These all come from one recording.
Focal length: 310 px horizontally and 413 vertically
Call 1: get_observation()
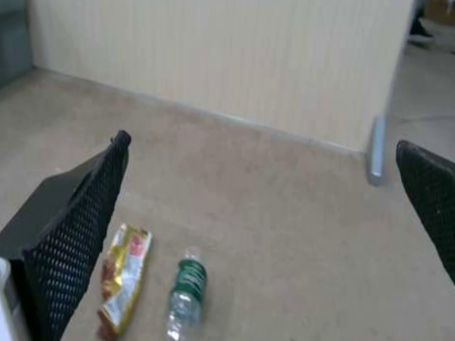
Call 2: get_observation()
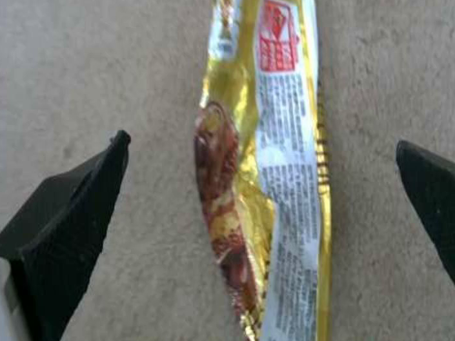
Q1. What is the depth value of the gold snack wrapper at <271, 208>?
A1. 16.1 centimetres, roughly.

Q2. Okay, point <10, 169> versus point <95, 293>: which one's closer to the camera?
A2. The nearer one is point <95, 293>.

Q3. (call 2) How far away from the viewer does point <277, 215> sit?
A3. Somewhere near 16.0 centimetres.

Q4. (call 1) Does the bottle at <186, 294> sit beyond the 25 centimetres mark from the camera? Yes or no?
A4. Yes.

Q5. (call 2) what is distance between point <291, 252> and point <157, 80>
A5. Roughly 12.0 centimetres in a straight line.

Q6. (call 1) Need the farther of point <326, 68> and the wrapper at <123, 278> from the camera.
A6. I think point <326, 68>.

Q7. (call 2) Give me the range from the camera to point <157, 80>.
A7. 20.8 centimetres or so.

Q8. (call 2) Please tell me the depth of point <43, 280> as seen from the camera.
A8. Somewhere near 7.7 centimetres.

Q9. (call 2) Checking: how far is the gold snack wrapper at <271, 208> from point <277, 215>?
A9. Around 0.4 centimetres.

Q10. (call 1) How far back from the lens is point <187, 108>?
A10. Looks like 113.5 centimetres.

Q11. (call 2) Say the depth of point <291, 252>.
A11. Estimated at 15.1 centimetres.

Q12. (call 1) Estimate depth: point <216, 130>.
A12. 104.7 centimetres, roughly.

